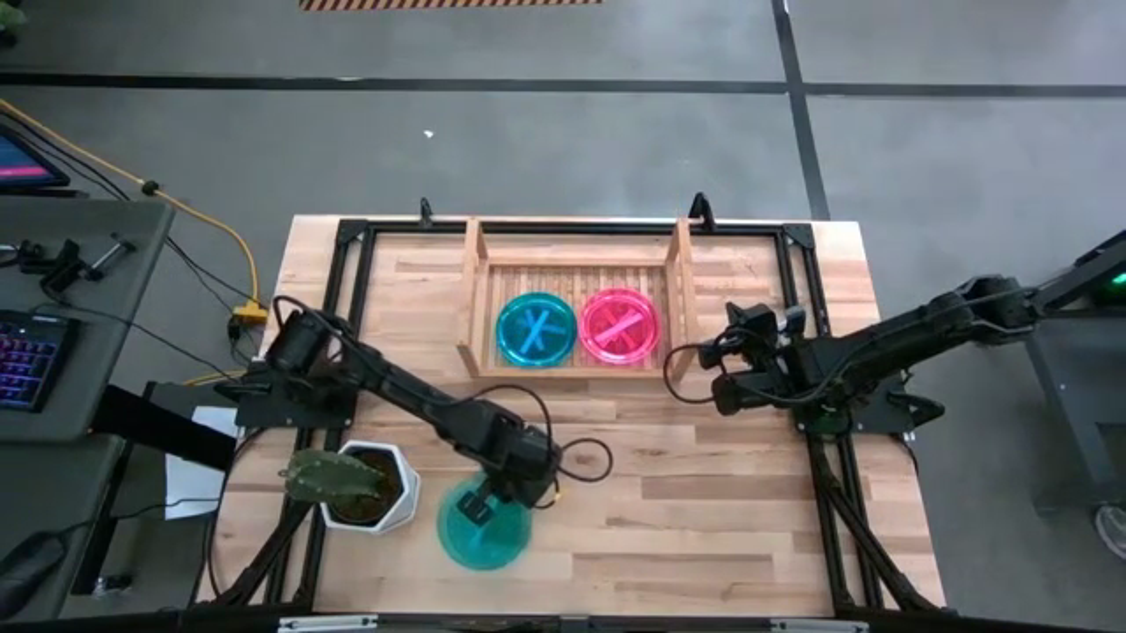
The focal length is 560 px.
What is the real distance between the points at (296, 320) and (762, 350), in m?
0.660
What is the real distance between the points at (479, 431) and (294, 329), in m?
0.267
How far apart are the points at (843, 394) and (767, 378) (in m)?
0.179
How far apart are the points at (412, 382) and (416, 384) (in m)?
0.005
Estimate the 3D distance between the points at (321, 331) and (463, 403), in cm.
20.2
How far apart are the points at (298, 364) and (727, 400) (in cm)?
57.8
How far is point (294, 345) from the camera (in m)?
0.671
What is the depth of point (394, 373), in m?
0.696
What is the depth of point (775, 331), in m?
0.853
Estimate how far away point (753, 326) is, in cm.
84.3
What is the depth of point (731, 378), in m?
0.805
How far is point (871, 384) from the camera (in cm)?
88.1
